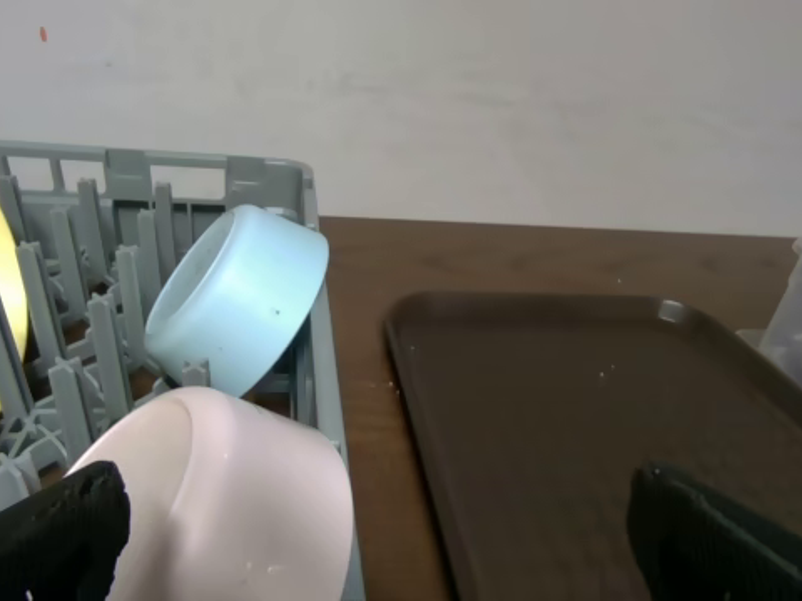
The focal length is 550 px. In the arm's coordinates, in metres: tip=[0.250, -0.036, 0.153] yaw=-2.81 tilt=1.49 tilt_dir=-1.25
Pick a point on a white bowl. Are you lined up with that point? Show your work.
White bowl: pixel (228, 493)
Spot straight below the gripper: below the image
Gap right in the image ~ -0.031 m
Gap up in the image ~ 0.029 m
Image right, in the arm's axes = (cos(yaw), sin(yaw)) = (cos(-2.81), sin(-2.81)) = (-0.946, -0.326)
Image up, in the arm's axes = (-sin(yaw), cos(yaw)) = (0.326, -0.946)
Move = gap right * image right + gap up * image up = -0.031 * (-0.946, -0.326) + 0.029 * (0.326, -0.946) = (0.039, -0.017) m
New position = tip + move = (0.250, -0.036) + (0.039, -0.017) = (0.289, -0.053) m
Distance to move = sqrt(0.039**2 + (-0.017)**2) = 0.043 m
Lined up (within 0.02 m)? 0.043 >= 0.02, so no
